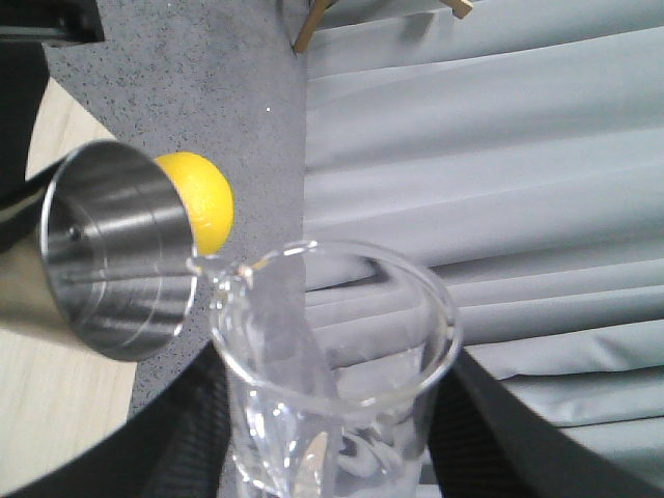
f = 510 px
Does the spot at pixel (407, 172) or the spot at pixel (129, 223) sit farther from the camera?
the spot at pixel (407, 172)
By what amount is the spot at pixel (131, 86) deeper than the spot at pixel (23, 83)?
approximately 10.2in
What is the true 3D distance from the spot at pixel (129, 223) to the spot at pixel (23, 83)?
approximately 1.7in
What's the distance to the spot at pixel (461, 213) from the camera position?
approximately 25.8in
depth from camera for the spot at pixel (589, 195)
approximately 24.0in
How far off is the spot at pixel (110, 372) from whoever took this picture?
approximately 11.7in
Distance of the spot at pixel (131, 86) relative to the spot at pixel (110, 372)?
approximately 8.3in
